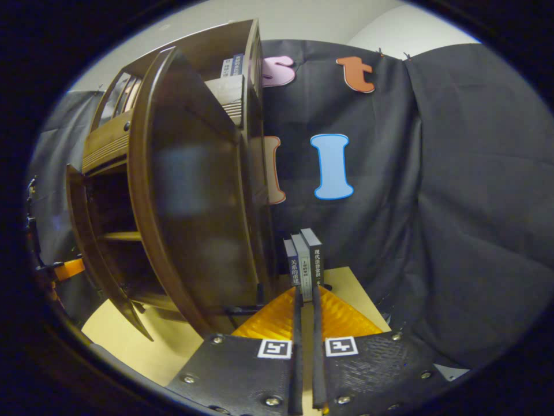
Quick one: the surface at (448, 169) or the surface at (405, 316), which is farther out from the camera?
The surface at (405, 316).

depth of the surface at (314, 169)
66.7 cm.

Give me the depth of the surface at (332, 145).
65.5 cm.

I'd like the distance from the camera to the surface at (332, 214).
69.5 cm.

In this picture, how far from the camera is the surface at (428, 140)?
54.0 cm.

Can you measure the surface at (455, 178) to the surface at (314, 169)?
55.3 cm.

